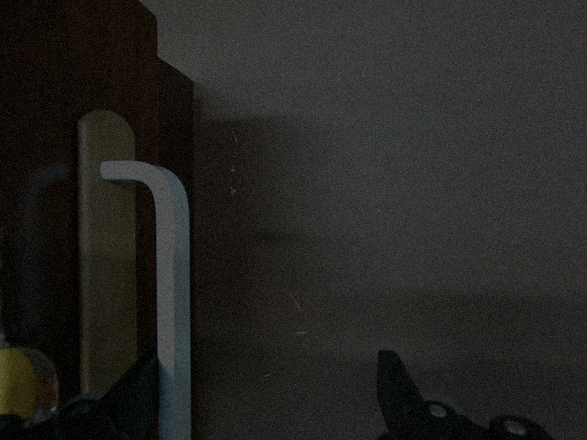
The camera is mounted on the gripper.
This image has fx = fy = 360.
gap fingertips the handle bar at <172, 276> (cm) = 6
